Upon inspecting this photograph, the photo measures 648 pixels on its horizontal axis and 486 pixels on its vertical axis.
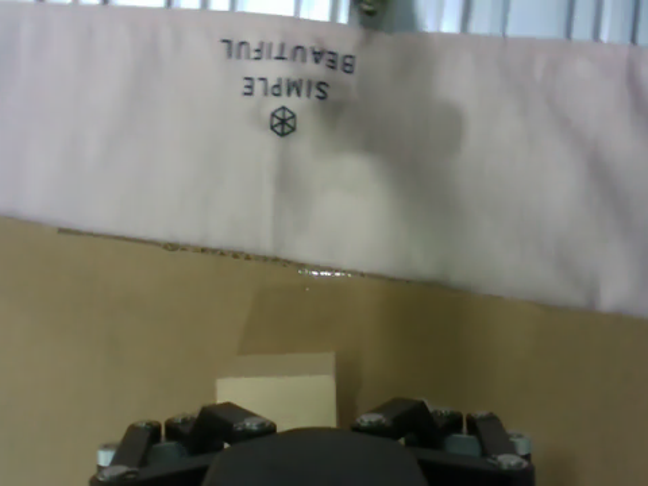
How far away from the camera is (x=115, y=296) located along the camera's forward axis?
0.37 meters

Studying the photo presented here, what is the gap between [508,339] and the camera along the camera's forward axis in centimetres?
36.8

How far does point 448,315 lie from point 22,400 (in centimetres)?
26.3

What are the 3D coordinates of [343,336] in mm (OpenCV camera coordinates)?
(12, 57, 370)

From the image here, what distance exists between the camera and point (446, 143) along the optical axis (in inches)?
14.54

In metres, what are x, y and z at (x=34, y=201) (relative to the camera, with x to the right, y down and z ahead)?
(-0.177, -0.025, 0.375)

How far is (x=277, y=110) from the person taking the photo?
370 mm

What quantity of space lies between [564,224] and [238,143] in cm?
20.4

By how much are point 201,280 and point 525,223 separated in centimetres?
19.9

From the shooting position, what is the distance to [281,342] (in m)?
0.37

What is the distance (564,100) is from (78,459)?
1.198 feet

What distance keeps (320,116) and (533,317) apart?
0.579 ft

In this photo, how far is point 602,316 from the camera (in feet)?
1.21

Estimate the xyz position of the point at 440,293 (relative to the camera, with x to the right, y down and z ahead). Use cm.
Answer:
(7.1, 3.1, 36.9)

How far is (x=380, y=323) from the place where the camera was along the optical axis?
369 mm

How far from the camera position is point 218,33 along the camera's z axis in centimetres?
37.1

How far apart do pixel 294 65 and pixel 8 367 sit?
9.90 inches

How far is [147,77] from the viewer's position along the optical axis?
373mm
